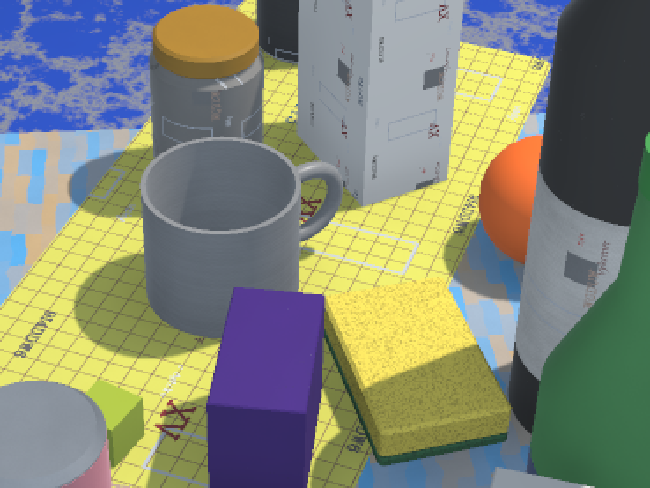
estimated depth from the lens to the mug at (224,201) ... 0.951 meters.
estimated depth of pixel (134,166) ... 1.027 meters.
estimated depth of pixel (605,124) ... 0.714 meters.
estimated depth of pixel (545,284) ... 0.792 meters.
